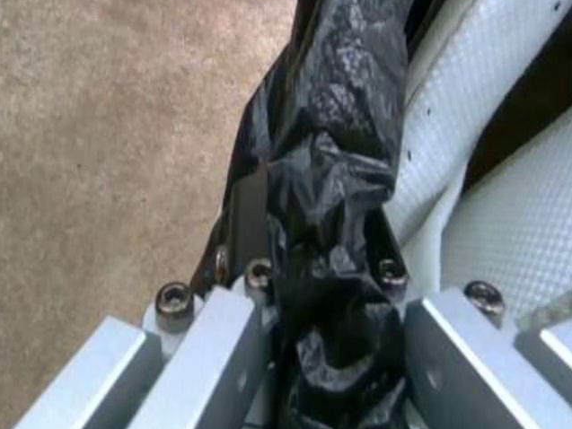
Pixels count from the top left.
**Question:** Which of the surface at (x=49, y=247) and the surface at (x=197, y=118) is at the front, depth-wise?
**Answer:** The surface at (x=49, y=247) is the nearer one.

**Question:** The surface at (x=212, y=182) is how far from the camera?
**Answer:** Its depth is about 16.4 inches.

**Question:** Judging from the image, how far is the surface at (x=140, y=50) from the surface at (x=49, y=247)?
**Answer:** That's roughly 6.8 inches.

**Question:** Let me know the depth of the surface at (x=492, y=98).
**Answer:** Close to 6.9 inches.

